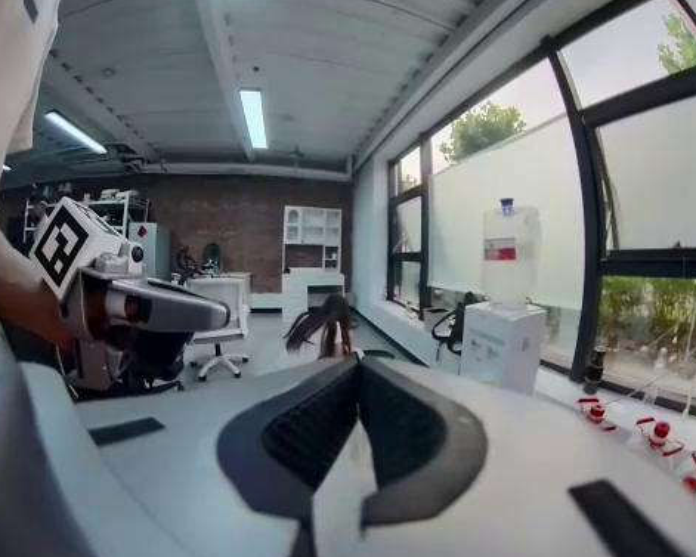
From where the camera is, is the point at (370, 92) the more distant one compared to the point at (272, 192)?
(A) No
(B) Yes
(A)
Please identify which of the point at (274, 312) and the point at (207, 130) is nearest the camera.
(A) the point at (274, 312)
(B) the point at (207, 130)
(B)
If you measured from the camera, would the point at (550, 247) or the point at (377, 52) be closer?
(A) the point at (377, 52)
(B) the point at (550, 247)
(B)
